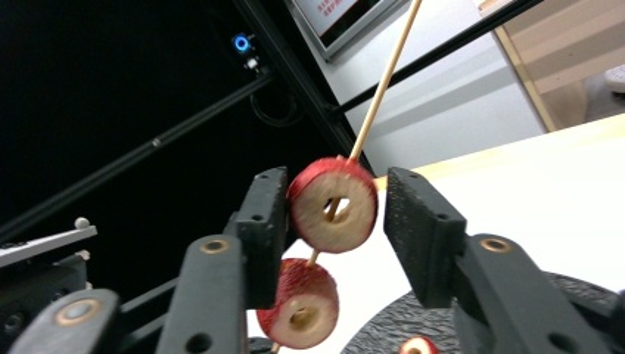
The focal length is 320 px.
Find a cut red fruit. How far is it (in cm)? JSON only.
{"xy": [332, 180], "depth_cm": 9.7}
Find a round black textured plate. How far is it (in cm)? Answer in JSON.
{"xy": [404, 320], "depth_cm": 24.4}
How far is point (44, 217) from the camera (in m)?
0.988
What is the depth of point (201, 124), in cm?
135.5
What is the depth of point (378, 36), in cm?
155.3
